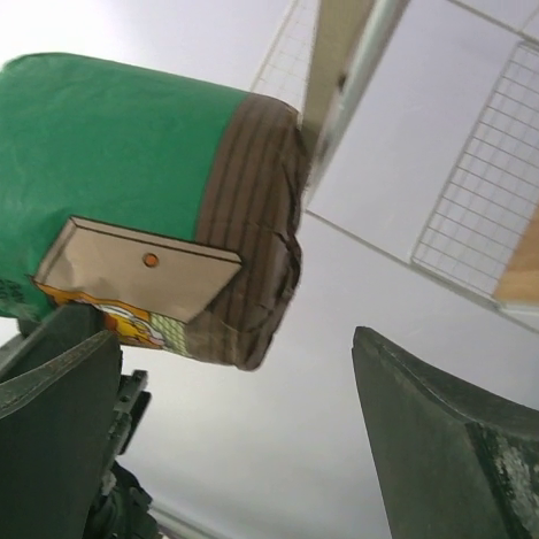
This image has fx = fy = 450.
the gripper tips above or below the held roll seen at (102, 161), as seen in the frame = below
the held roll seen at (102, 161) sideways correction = 4.5 centimetres to the left
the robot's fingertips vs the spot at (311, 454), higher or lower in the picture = higher
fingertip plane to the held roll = 4.8 centimetres
